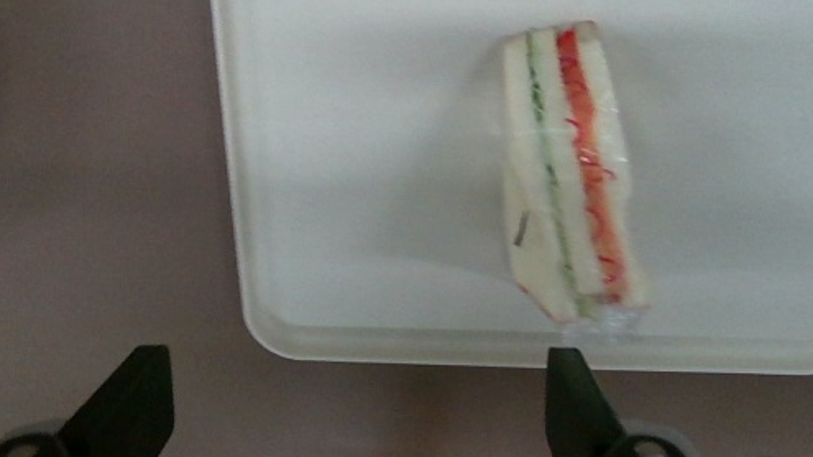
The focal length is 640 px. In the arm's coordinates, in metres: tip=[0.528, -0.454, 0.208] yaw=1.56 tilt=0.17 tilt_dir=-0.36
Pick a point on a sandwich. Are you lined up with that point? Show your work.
Sandwich: pixel (572, 175)
Where the gripper would land: (408, 126)
Error right in the picture ≈ 0.078 m
Error up in the picture ≈ -0.002 m
Picture right, in the arm's axes = (cos(yaw), sin(yaw)) = (cos(1.56), sin(1.56)) = (0.011, 1.000)
Picture up, in the arm's axes = (-sin(yaw), cos(yaw)) = (-1.000, 0.011)
Move = error right · picture right + error up · picture up = 0.078 · (0.011, 1.000) + (-0.002) · (-1.000, 0.011) = (0.003, 0.078) m
Goal = tip + move = (0.528, -0.454) + (0.003, 0.078) = (0.531, -0.376) m
Distance to move = √(0.003² + 0.078²) = 0.078 m
Lined up (within 0.02 m)? 0.078 ≥ 0.02, so no
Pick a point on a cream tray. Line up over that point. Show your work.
Cream tray: pixel (360, 110)
Where the gripper would land: (408, 126)
Error right in the picture ≈ -0.026 m
Error up in the picture ≈ 0.010 m
Picture right, in the arm's axes = (cos(yaw), sin(yaw)) = (cos(1.56), sin(1.56)) = (0.011, 1.000)
Picture up, in the arm's axes = (-sin(yaw), cos(yaw)) = (-1.000, 0.011)
Move = error right · picture right + error up · picture up = -0.026 · (0.011, 1.000) + 0.010 · (-1.000, 0.011) = (-0.010, -0.026) m
Goal = tip + move = (0.528, -0.454) + (-0.010, -0.026) = (0.518, -0.480) m
Distance to move = √((-0.010)² + (-0.026)²) = 0.028 m
Already lined up (within 0.02 m)? 0.028 ≥ 0.02, so no
